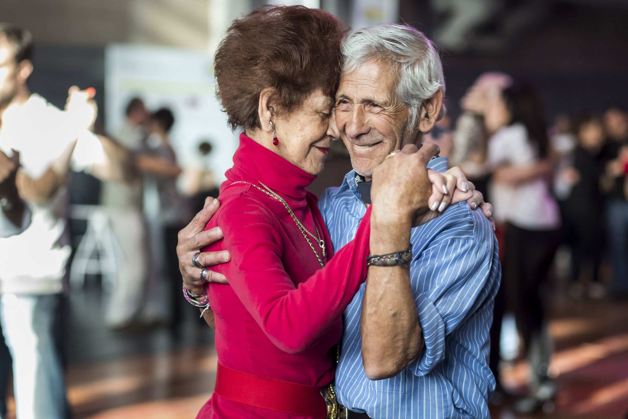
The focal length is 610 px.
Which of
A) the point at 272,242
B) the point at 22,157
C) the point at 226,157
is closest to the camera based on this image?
the point at 272,242

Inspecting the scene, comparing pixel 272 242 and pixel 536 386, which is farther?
pixel 536 386

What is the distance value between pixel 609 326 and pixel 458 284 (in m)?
5.26

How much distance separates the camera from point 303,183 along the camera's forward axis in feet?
4.52

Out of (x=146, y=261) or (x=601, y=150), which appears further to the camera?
(x=601, y=150)

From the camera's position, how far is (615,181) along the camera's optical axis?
7402mm

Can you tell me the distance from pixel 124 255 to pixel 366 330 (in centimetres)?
469

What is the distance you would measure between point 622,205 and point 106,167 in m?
6.43

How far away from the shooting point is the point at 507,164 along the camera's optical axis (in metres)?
3.93

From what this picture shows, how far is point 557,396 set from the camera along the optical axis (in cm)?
391

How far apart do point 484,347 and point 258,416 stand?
21.1 inches

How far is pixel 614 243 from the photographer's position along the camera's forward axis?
24.4ft

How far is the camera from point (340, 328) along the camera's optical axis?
4.46ft

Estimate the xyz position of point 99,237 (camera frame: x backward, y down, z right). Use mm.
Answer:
(-7141, 329, -2507)

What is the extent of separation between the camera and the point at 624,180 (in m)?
7.33

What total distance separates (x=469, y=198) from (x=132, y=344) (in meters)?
4.32

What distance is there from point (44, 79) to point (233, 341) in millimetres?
6174

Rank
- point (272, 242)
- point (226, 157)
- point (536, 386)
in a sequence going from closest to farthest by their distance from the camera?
1. point (272, 242)
2. point (536, 386)
3. point (226, 157)

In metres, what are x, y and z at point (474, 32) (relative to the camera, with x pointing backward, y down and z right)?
(-10.87, -3.15, 2.85)

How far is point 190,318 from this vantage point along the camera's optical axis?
19.3 feet

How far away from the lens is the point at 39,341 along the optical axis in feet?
8.16

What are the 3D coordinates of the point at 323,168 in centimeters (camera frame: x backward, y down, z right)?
(-147, -10, 2)

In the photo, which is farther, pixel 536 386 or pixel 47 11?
pixel 47 11
